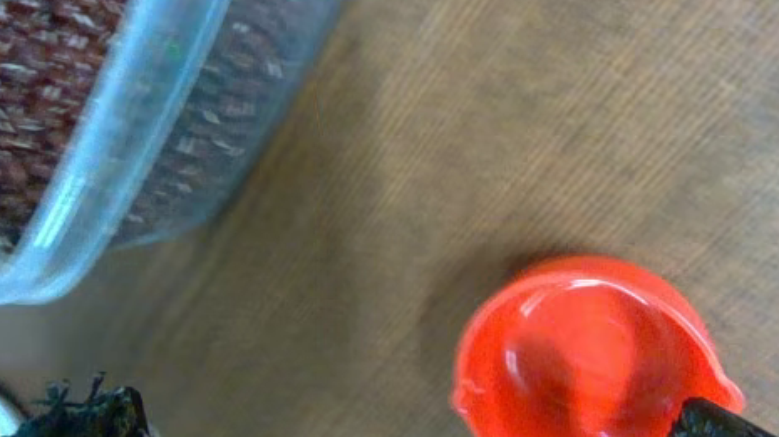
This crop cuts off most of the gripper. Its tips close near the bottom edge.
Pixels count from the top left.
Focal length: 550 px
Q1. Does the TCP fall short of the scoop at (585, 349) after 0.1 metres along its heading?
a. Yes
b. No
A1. b

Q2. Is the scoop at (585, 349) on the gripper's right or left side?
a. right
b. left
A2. a

